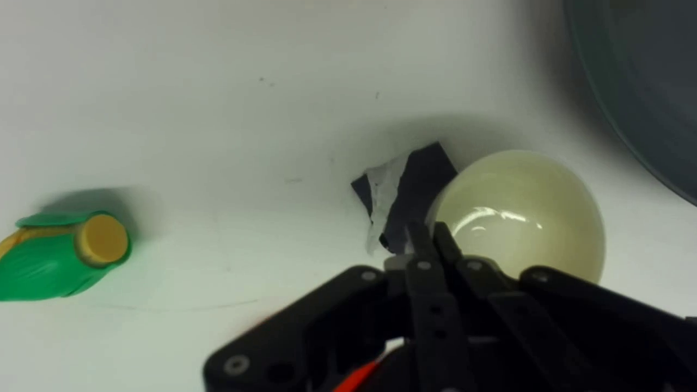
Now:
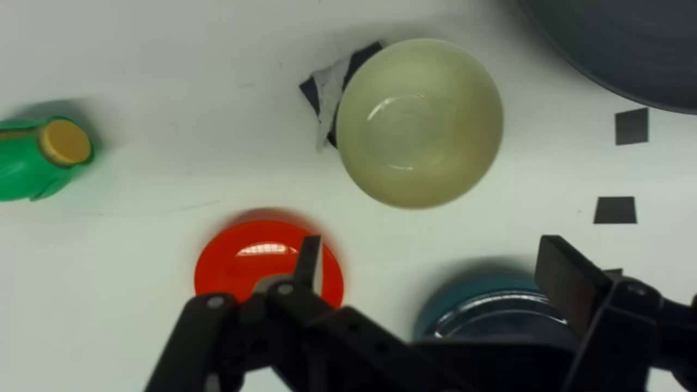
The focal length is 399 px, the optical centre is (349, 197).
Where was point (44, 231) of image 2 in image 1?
[71, 323]
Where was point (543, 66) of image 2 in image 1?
[623, 170]
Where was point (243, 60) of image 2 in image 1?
[292, 156]
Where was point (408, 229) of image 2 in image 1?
hidden
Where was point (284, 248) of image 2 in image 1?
hidden
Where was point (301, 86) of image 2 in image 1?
[353, 184]
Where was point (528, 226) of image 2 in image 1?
hidden
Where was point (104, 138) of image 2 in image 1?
[142, 229]
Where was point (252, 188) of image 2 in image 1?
[294, 287]
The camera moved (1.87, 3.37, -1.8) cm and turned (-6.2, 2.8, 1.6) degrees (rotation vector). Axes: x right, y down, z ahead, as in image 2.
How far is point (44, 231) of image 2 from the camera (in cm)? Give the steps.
Match in image 1: (71, 323)
Lens distortion: small
With the camera's turn undone = (71, 323) rotated by (6.2, -2.8, -1.6) degrees = (53, 288)
Disparity in y = 288 − 231 = 57 px
Pixels from centre = 288 − 197 = 91 px
Depth = (focal length × move down − pixels from centre × move ahead) / disparity = (399 × 3.37 − 91 × (-1.8)) / 57 = (1344.63 − (-163.8)) / 57 = 1508.43 / 57 = 26.5 cm
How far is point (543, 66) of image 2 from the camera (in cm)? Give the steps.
Match in image 1: (623, 170)
Lens distortion: small
With the camera's turn undone = (623, 170) rotated by (6.2, -2.8, -1.6) degrees = (597, 120)
Disparity in x = 597 − 543 = 54 px
Pixels from centre = 597 − 349 = 248 px
Depth = (focal length × move right − pixels from centre × move ahead) / disparity = (399 × 1.87 − 248 × (-1.8)) / 54 = (746.13 − (-446.4)) / 54 = 1192.53 / 54 = 22.1 cm
